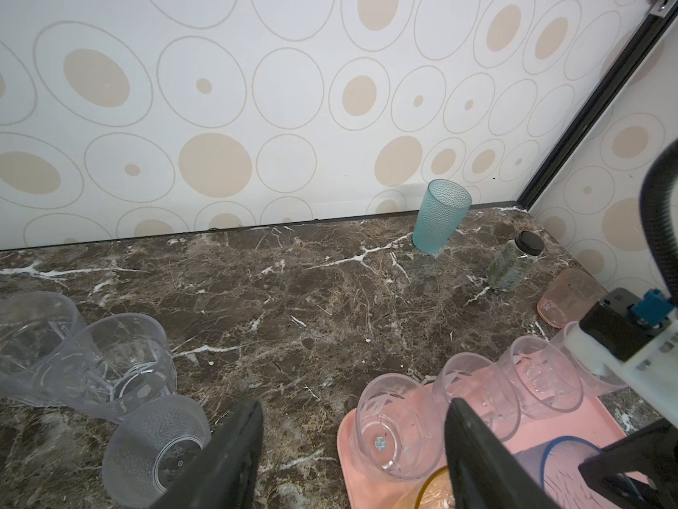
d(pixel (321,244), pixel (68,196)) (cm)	36.9
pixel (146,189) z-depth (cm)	45.3
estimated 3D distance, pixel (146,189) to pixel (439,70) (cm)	49.9
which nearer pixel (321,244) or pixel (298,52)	pixel (298,52)
